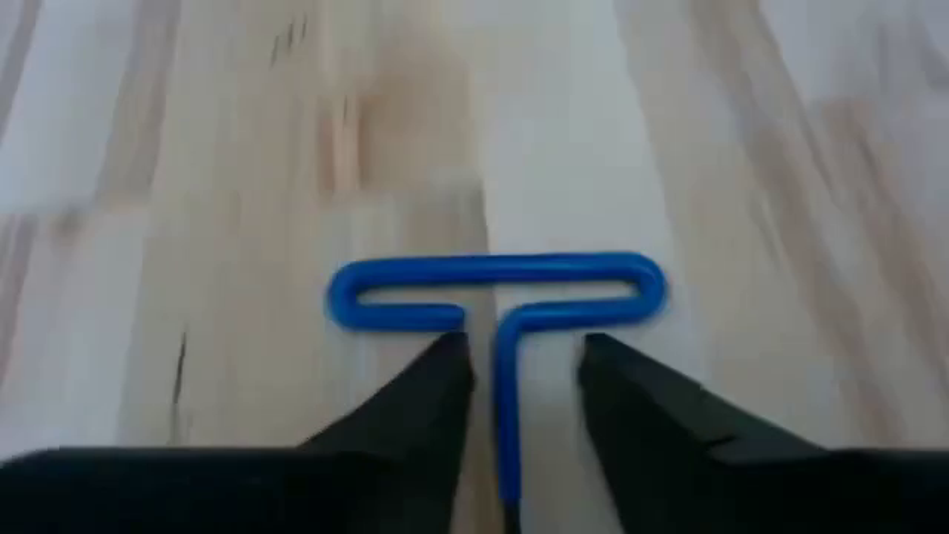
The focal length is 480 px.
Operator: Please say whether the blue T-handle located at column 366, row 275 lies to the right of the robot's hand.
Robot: No.
